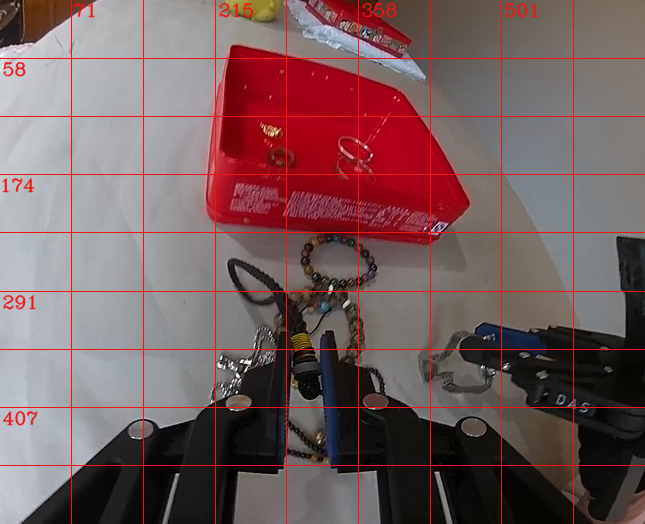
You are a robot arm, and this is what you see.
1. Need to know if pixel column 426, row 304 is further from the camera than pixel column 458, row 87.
nope
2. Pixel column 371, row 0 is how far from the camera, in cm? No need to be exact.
205 cm
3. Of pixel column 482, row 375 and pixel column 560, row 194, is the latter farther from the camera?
yep
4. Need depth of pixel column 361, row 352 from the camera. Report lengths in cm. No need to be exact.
24 cm
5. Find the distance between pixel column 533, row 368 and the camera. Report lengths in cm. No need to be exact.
15 cm
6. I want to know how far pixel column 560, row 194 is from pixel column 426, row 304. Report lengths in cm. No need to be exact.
102 cm
